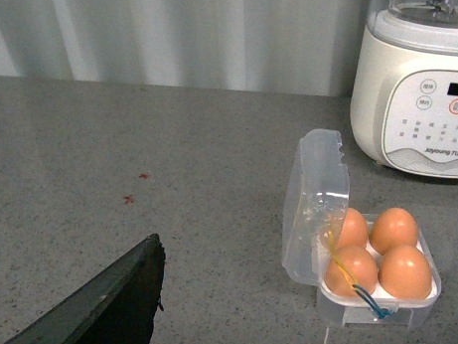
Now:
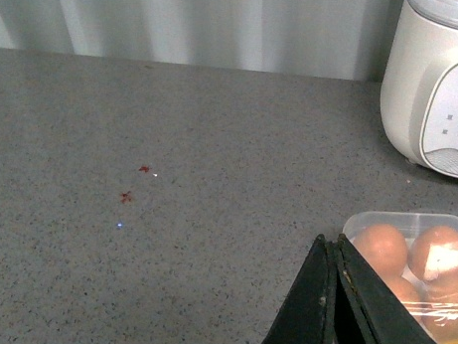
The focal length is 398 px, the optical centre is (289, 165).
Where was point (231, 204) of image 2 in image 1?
[221, 202]
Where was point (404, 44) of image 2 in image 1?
[365, 61]
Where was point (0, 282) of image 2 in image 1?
[25, 270]
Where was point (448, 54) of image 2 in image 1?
[399, 68]
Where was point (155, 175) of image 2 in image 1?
[153, 181]
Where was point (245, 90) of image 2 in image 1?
[231, 107]
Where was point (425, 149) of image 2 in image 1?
[387, 150]
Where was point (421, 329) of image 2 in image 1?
on the gripper
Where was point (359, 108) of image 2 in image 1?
[333, 120]
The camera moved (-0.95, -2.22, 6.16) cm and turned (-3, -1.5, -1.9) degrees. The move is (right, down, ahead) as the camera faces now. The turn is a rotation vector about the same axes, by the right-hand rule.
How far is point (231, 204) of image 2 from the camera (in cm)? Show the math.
Same point in image 1: (221, 202)
Lens distortion: small
Without the rotation = (221, 202) rotated by (3, 1.5, 1.9) degrees = (231, 179)
Disparity in y = 179 - 204 = -25 px
Pixels from centre = 179 - 165 = 14 px
Depth = (focal length * move down - pixels from centre * move ahead) / disparity = (398 * (-2.22) - 14 * 6.16) / (-25) = (-883.56 - 86.24) / (-25) = -969.8 / (-25) = 38.8 cm
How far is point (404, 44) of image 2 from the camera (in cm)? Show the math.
Same point in image 1: (365, 61)
Lens distortion: small
Without the rotation = (365, 61) rotated by (3, 1.5, 1.9) degrees = (381, 41)
Disparity in x = 381 - 404 = -23 px
Pixels from centre = 381 - 289 = 92 px
Depth = (focal length * move right - pixels from centre * move ahead) / disparity = (398 * (-0.95) - 92 * 6.16) / (-23) = (-378.1 - 566.72) / (-23) = -944.82 / (-23) = 41.1 cm
